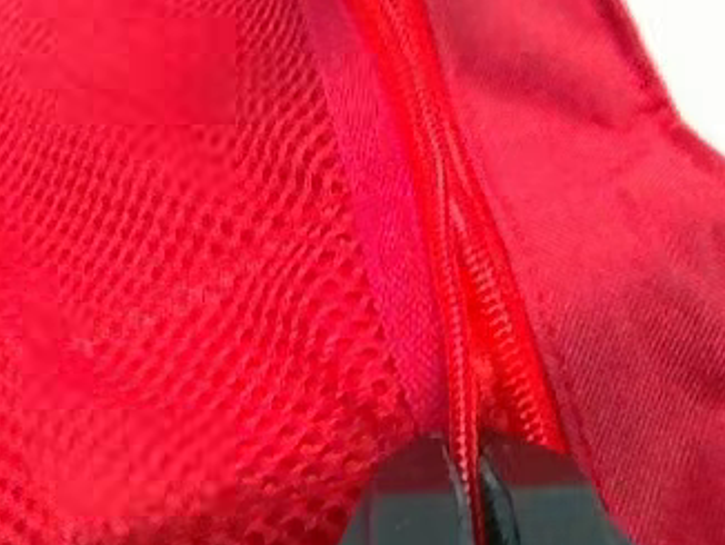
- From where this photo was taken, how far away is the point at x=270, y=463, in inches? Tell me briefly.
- The depth of the point at x=270, y=463 is 4.0 inches.
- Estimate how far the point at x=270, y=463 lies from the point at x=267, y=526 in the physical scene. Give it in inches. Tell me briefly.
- The point at x=267, y=526 and the point at x=270, y=463 are 0.3 inches apart.
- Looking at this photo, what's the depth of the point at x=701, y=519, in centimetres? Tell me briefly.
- The point at x=701, y=519 is at a depth of 10.0 centimetres.
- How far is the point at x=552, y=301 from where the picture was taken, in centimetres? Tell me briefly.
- From the viewpoint of this photo, the point at x=552, y=301 is 11.1 centimetres away.
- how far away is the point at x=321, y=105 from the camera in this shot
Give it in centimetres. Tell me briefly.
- Seen from the camera, the point at x=321, y=105 lies at a depth of 12.6 centimetres.
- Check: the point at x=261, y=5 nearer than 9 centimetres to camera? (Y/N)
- N
